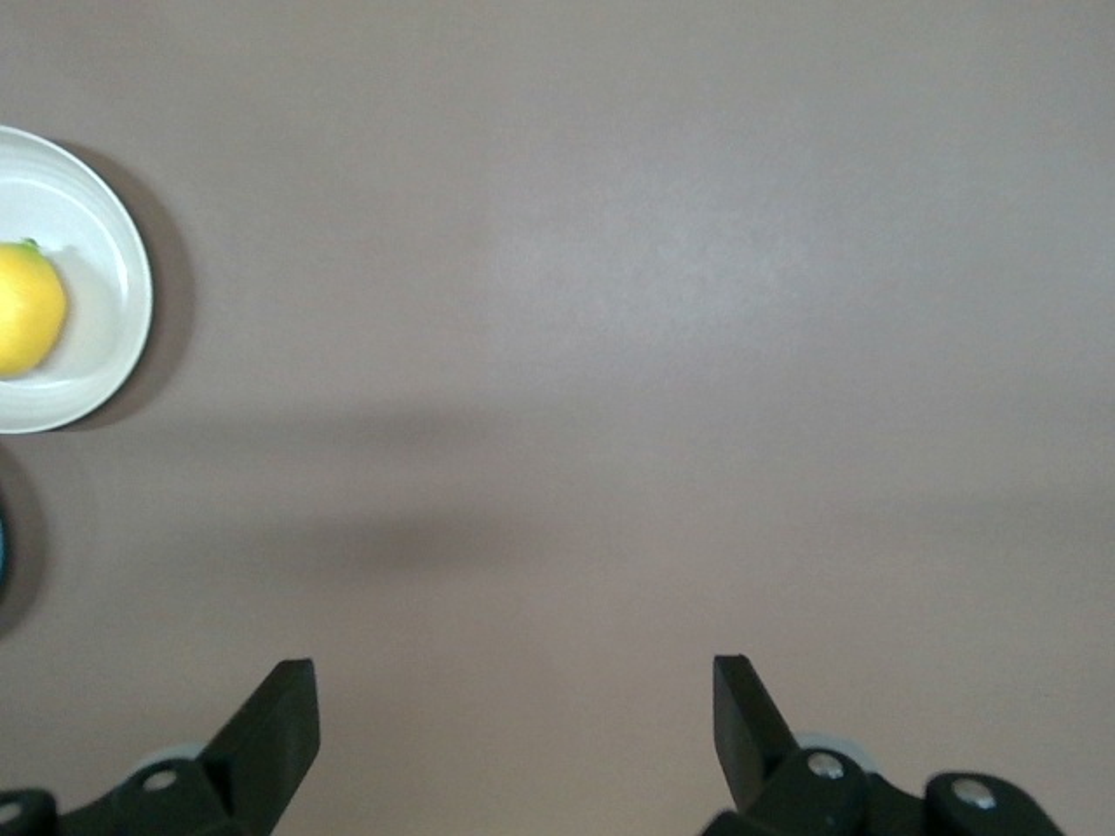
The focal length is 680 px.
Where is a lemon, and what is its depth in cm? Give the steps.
Position in the image: (32, 295)
Edge pixels: (33, 242), (33, 366)
Span in pixels = 366 − 242 = 124 px
Actual span ≈ 8.0 cm
Depth = focal length × actual span / span in pixels = 680 × 8.0 / 124 = 43.9 cm
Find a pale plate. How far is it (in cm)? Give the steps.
Position in the image: (56, 201)
Edge pixels: (76, 159), (76, 418)
Span in pixels = 418 − 159 = 259 px
Actual span ≈ 16.8 cm
Depth = focal length × actual span / span in pixels = 680 × 16.8 / 259 = 44.1 cm
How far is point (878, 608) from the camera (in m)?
0.504
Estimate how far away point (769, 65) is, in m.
0.454
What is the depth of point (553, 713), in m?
0.505
